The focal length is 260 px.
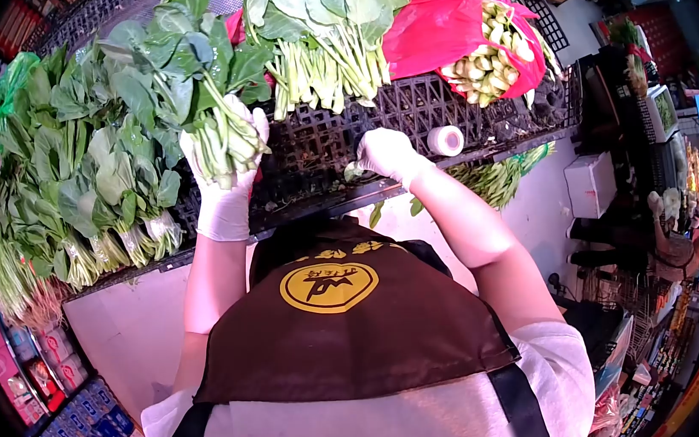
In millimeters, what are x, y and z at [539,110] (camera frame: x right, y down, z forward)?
(556, -308, 567)

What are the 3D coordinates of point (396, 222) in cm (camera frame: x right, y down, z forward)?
(23.8, 1.9, 132.2)

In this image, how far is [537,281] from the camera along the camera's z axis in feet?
0.77

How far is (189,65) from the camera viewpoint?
0.547 feet

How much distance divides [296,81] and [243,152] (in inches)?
8.01

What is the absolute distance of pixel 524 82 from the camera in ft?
1.23

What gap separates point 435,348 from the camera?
6.48 inches

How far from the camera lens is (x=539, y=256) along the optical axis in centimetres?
166.2

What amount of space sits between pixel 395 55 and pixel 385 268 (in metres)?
0.40

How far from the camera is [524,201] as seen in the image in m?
1.53

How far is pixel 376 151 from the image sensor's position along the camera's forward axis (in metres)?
0.38

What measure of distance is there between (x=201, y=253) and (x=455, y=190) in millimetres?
323

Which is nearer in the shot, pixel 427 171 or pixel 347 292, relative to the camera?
pixel 347 292

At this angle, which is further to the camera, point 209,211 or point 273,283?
point 209,211

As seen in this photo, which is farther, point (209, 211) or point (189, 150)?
point (209, 211)

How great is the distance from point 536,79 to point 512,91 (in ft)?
0.25

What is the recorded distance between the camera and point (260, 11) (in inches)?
12.07

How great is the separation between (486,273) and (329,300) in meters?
0.20

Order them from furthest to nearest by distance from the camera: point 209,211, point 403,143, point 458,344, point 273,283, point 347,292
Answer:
point 403,143, point 209,211, point 273,283, point 347,292, point 458,344

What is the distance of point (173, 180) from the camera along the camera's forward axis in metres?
0.35

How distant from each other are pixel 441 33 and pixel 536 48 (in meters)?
0.20

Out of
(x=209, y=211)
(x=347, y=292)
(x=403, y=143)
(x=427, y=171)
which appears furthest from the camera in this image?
(x=403, y=143)

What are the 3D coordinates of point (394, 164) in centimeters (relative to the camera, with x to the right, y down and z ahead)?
(6.5, -7.8, 37.2)
